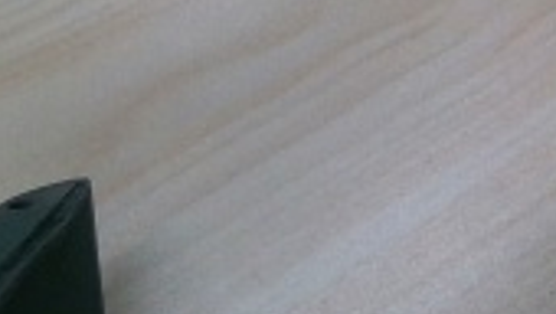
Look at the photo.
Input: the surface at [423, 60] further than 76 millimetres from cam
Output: yes
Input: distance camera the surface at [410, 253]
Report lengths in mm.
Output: Maybe 110 millimetres.
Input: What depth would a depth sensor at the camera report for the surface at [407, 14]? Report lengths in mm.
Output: I'd estimate 134 millimetres.
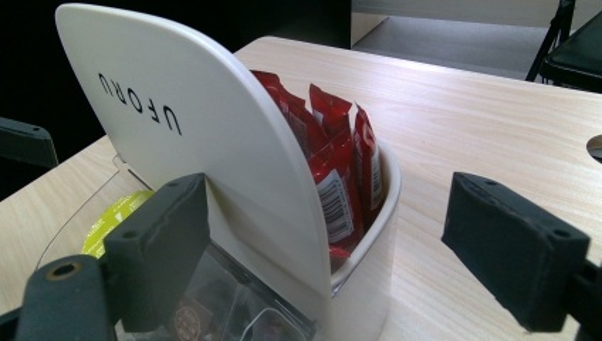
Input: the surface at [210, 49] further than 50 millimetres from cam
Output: yes
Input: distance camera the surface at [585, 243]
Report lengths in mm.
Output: Maybe 60 millimetres.
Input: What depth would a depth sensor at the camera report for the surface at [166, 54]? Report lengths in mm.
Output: I'd estimate 79 millimetres.
